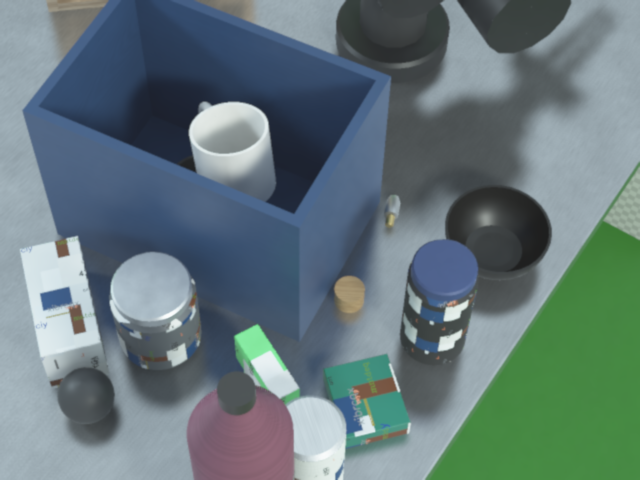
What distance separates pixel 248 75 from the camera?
139.2 centimetres

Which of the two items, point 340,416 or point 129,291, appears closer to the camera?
point 340,416

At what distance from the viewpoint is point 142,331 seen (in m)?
1.30

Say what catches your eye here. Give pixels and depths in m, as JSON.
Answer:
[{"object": "box", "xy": [63, 309], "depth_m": 1.325}]

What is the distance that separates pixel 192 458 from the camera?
3.523 feet

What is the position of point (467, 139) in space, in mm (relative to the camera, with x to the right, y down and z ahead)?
(172, -117, 1536)

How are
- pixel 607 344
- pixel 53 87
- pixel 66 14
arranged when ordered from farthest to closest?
pixel 607 344
pixel 66 14
pixel 53 87

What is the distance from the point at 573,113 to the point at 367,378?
0.44 metres

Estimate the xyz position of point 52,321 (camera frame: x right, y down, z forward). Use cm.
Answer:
(-26.7, 8.1, 131.7)

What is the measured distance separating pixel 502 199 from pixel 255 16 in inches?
15.99

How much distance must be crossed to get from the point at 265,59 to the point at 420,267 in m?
0.28

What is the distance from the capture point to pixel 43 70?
158.4cm

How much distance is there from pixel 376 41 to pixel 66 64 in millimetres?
415

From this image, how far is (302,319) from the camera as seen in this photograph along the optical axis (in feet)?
4.46

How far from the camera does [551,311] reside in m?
2.32

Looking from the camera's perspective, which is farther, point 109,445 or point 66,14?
point 66,14

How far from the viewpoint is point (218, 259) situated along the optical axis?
1.33m

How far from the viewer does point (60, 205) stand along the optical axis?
1398 millimetres
